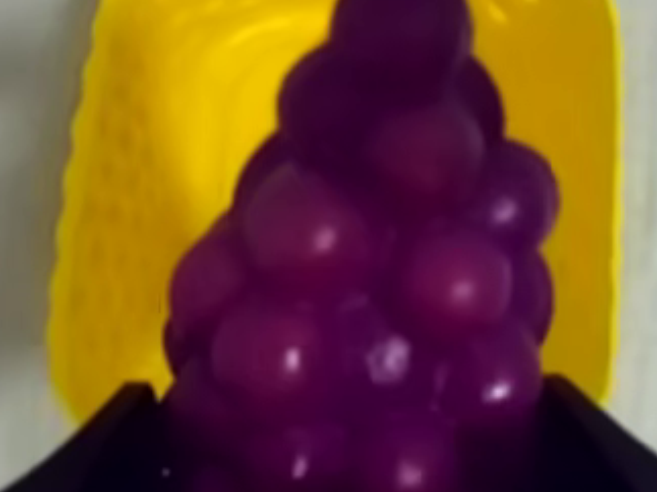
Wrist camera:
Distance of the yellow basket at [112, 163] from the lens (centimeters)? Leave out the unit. 27.5
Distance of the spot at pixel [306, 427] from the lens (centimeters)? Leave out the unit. 10.7
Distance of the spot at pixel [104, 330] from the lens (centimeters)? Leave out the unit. 26.9
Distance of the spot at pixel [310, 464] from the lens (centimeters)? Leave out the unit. 10.7
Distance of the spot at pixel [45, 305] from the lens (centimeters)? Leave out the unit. 35.3
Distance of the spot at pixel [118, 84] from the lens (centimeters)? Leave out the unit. 27.3
